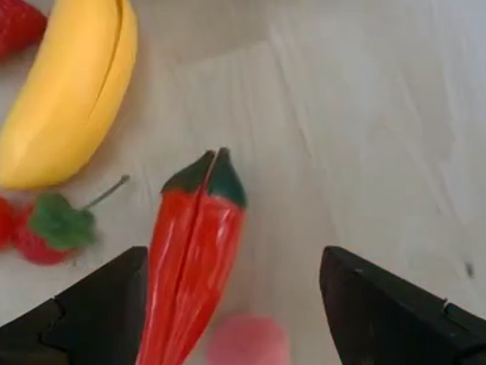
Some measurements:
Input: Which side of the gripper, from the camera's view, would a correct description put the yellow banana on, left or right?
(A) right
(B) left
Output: B
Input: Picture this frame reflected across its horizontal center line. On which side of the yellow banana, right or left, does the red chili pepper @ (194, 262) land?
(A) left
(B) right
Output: B
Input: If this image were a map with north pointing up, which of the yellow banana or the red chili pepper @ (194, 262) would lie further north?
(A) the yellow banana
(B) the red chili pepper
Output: A
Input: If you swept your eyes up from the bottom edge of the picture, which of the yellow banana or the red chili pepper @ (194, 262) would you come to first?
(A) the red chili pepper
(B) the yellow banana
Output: A
